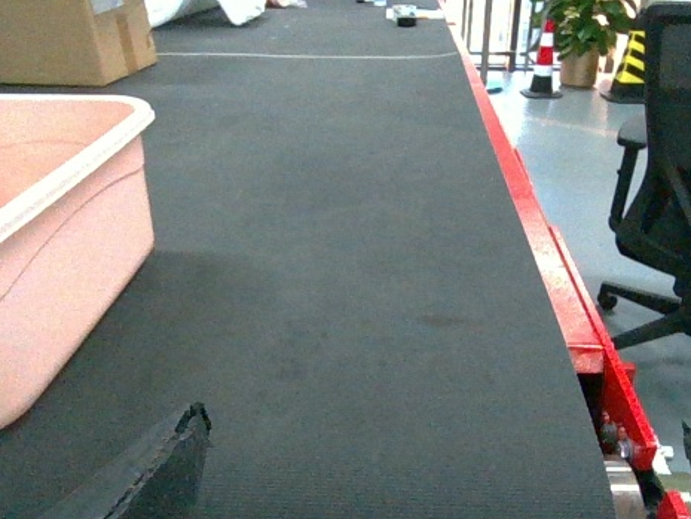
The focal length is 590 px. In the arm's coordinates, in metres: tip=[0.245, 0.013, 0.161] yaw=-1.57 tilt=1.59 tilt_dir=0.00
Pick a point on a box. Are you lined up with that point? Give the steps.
Box: at (9, 244)
Going straight down, the gripper lands: below the picture
Offset right in the picture ≈ -0.240 m
Offset up in the picture ≈ 0.236 m
Picture right, in the arm's axes = (cos(yaw), sin(yaw)) = (cos(-1.57), sin(-1.57)) = (0.001, -1.000)
Picture up, in the arm's axes = (-sin(yaw), cos(yaw)) = (1.000, 0.001)
Move = offset right · picture right + offset up · picture up = -0.240 · (0.001, -1.000) + 0.236 · (1.000, 0.001) = (0.236, 0.240) m
Goal = tip + move = (0.245, 0.013) + (0.236, 0.240) = (0.481, 0.253) m
Length of the move = √(0.236² + 0.240²) = 0.337 m
Lined up (within 0.02 m)? 0.337 ≥ 0.02, so no
